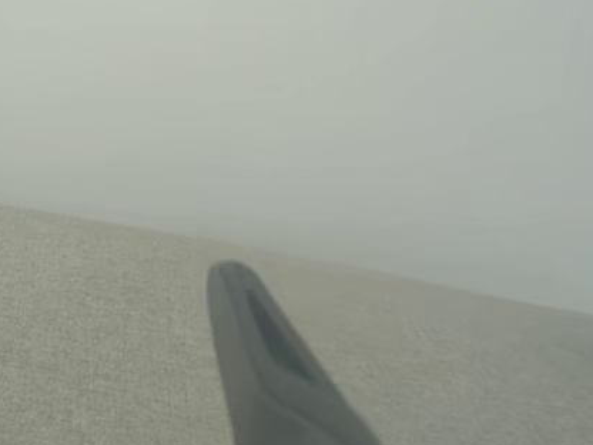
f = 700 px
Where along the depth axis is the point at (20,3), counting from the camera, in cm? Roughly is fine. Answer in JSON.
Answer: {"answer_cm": 56}
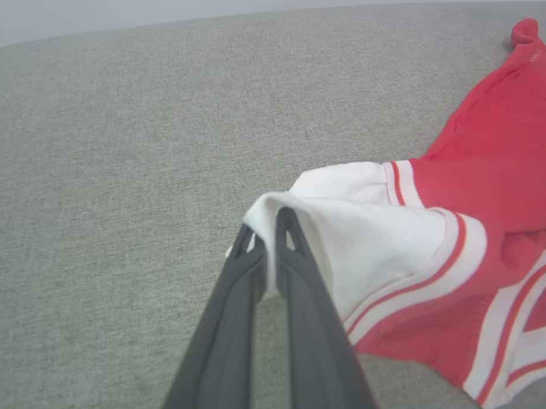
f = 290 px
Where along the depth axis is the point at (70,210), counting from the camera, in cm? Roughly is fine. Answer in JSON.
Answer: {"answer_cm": 18}
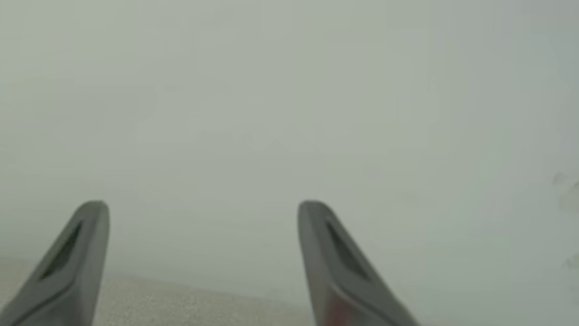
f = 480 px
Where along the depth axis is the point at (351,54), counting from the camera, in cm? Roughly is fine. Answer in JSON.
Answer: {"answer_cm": 55}
